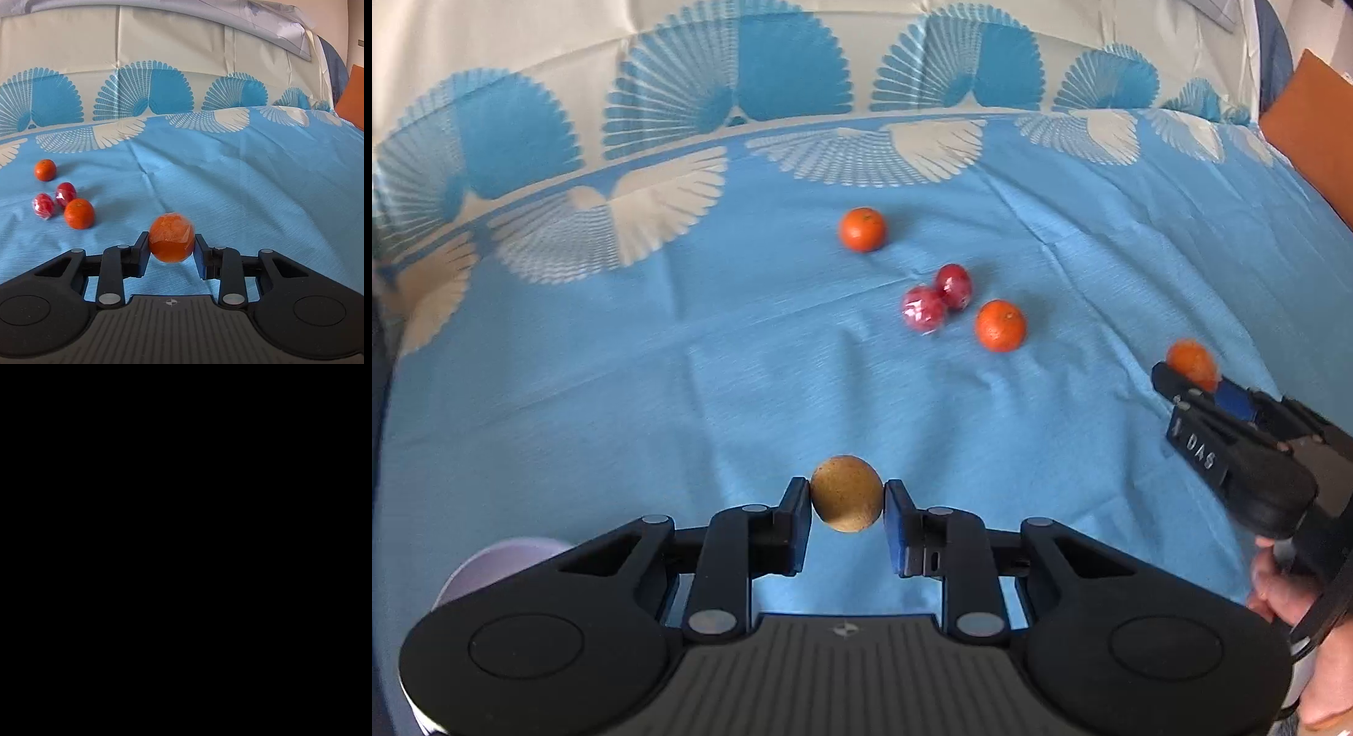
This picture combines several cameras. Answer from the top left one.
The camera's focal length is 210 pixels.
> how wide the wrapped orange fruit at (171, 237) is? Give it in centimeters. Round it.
3 cm
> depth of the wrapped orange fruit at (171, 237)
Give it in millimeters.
125 mm
